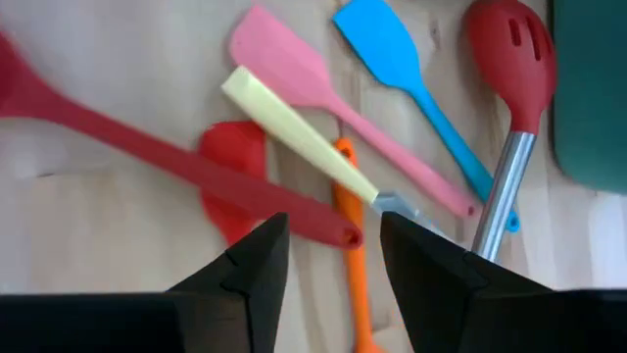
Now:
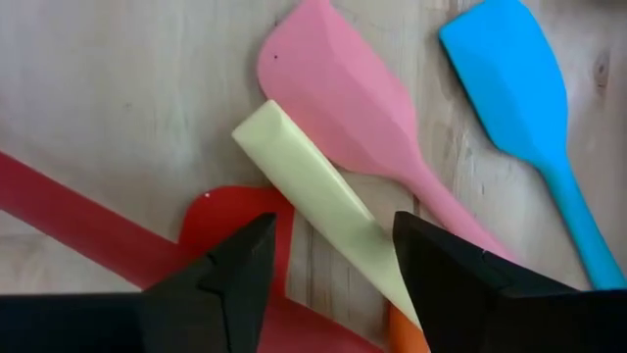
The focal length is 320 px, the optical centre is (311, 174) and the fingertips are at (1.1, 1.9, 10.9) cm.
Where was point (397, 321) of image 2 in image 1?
[343, 195]
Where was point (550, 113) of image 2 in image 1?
[407, 59]
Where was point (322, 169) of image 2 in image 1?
[282, 108]
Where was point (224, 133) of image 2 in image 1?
[215, 88]
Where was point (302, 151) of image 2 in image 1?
[267, 97]
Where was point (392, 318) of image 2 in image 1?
[339, 193]
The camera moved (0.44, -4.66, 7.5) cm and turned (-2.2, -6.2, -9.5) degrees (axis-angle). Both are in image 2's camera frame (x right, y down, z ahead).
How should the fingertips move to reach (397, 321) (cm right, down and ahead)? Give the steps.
Same point in image 1: (343, 195)
Lens distortion: small
With the camera's turn undone = (343, 195) rotated by (2.2, 6.2, 9.5) degrees = (375, 191)
Shift in y = 191 - 321 = -130 px
Pixels from centre = 191 - 174 = 17 px
Depth = (focal length * move down - pixels from centre * move ahead) / shift = (320 * (-4.66) - 17 * 7.5) / (-130) = (-1491.2 - 127.5) / (-130) = -1618.7 / (-130) = 12.5 cm
Right of the camera = (x - centre x) * depth / focal length = (397 - 311) * 12.5 / 320 = 3.4 cm
Down from the camera = (y - centre y) * depth / focal length = (321 - 174) * 12.5 / 320 = 5.7 cm
From the fingertips = (right, down, depth) - fingertips = (3.4, 5.7, 12.5) - (1.1, 1.9, 10.9) = (2.3, 3.8, 1.6) cm
Between the fingers? no
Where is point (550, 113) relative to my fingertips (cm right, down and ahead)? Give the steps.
Same point in image 1: (407, 59)
Lens distortion: small
With the camera's turn undone = (407, 59) rotated by (2.2, 6.2, 9.5) degrees = (468, 61)
Shift in x = 468 - 550 = -82 px
Pixels from centre = 468 - 311 = 157 px
Depth = (focal length * move right - pixels from centre * move ahead) / shift = (320 * 0.44 - 157 * 7.5) / (-82) = (140.8 - 1177.5) / (-82) = -1036.7 / (-82) = 12.6 cm
Right of the camera = (x - centre x) * depth / focal length = (550 - 311) * 12.6 / 320 = 9.4 cm
Down from the camera = (y - centre y) * depth / focal length = (113 - 174) * 12.6 / 320 = -2.4 cm
From the fingertips = (right, down, depth) - fingertips = (9.4, -2.4, 12.6) - (1.1, 1.9, 10.9) = (8.3, -4.3, 1.7) cm
Between the fingers? no
